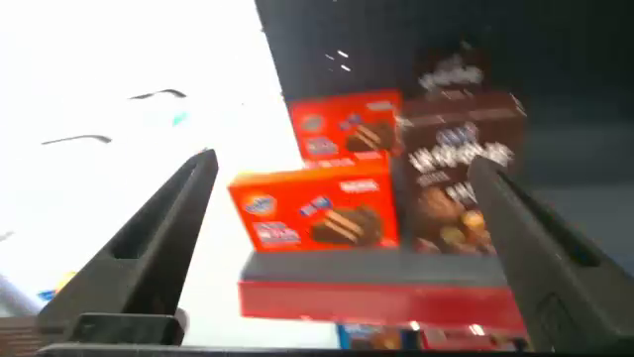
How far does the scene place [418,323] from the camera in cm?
29.1

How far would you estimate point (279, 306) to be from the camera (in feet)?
1.100

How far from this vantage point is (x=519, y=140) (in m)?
0.247

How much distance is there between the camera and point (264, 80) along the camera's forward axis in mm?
369

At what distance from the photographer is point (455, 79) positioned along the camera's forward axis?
0.310 metres

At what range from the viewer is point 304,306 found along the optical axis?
0.323 meters

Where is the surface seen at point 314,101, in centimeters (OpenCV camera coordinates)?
(-0.3, -9.8, 39.1)

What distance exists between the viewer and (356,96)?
15.55 inches

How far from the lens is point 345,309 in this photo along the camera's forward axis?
0.312 meters

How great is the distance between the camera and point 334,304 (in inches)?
12.35
